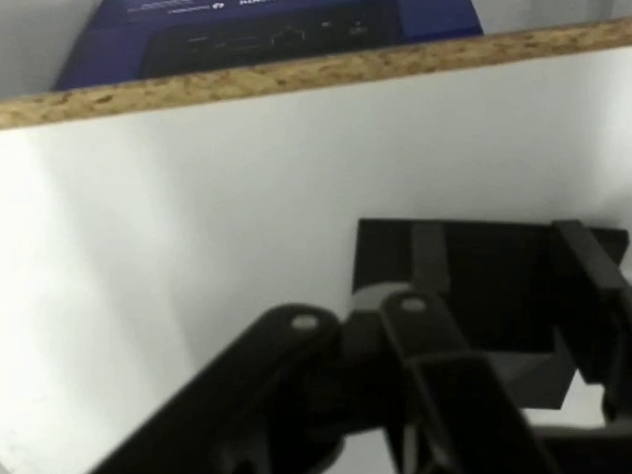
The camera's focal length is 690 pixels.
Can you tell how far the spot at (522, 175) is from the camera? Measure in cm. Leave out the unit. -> 15.1
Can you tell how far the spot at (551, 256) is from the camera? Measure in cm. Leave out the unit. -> 15.4
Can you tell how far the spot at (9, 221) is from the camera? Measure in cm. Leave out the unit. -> 16.1
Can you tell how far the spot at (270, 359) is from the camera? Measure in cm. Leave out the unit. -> 10.7
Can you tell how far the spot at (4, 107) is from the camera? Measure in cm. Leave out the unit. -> 14.9
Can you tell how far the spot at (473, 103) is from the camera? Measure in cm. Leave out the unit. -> 13.9
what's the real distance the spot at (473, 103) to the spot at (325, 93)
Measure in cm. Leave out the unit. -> 3.0
